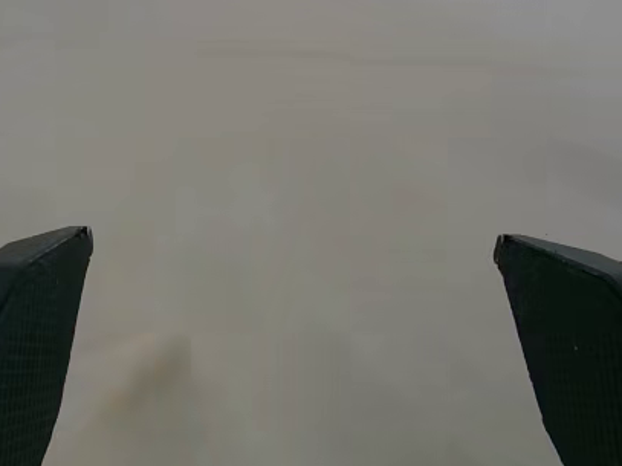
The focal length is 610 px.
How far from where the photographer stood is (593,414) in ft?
0.26

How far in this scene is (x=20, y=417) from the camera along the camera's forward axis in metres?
0.07

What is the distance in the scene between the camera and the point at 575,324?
0.271ft

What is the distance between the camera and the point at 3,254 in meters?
0.07

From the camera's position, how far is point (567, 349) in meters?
0.08

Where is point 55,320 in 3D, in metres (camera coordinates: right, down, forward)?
(-0.034, 0.012, 0.079)

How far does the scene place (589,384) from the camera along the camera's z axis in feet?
0.26

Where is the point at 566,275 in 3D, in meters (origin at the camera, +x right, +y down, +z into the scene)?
(0.035, 0.006, 0.086)

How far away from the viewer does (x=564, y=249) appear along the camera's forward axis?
91mm

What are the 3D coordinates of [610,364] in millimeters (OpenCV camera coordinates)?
(35, 16, 75)

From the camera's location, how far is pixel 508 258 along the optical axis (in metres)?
0.10

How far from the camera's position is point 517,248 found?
100 millimetres
